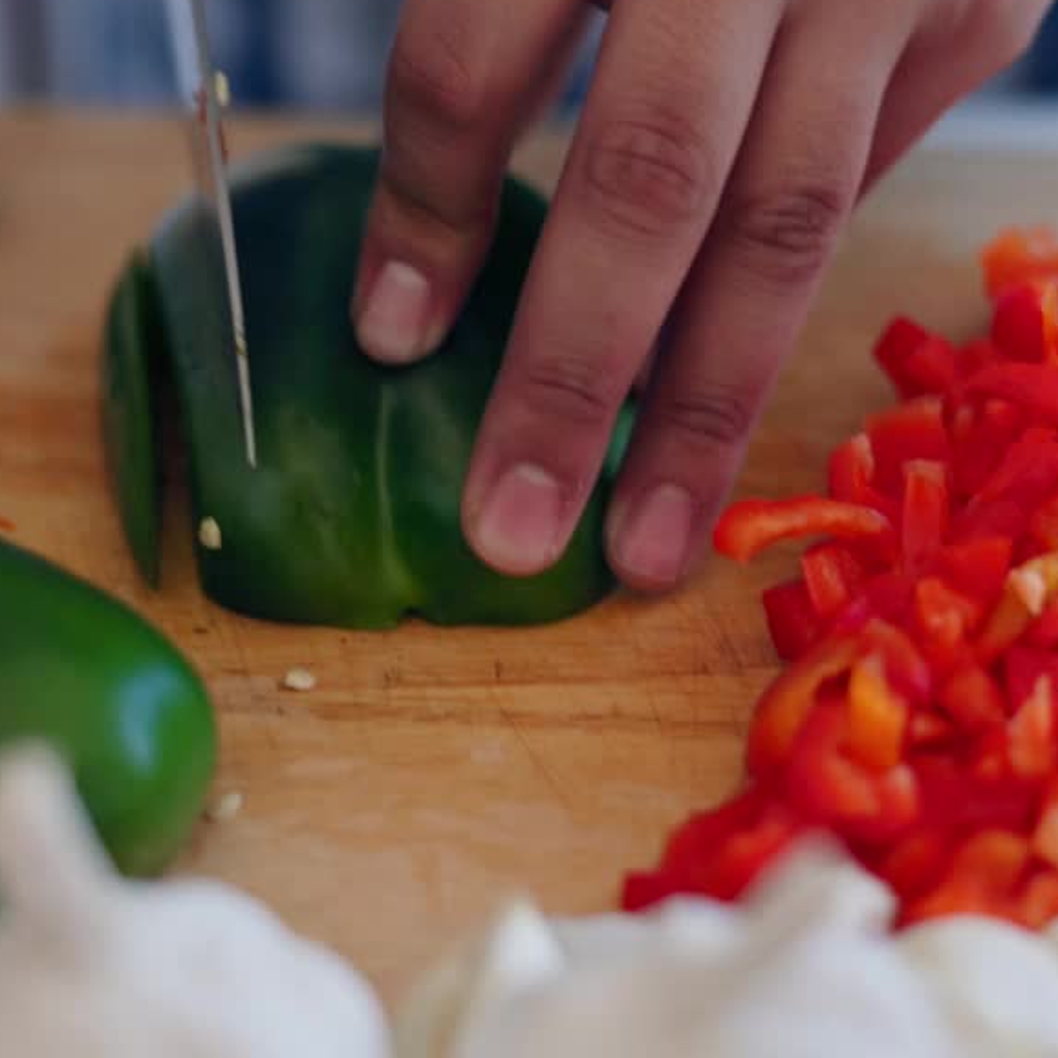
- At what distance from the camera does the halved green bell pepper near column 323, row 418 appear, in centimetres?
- 42 cm
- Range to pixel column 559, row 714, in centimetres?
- 40 cm
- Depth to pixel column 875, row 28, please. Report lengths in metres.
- 0.41 m
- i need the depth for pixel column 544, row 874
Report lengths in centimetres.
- 37 cm
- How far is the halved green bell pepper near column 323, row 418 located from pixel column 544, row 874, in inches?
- 3 in
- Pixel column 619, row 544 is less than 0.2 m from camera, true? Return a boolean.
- false
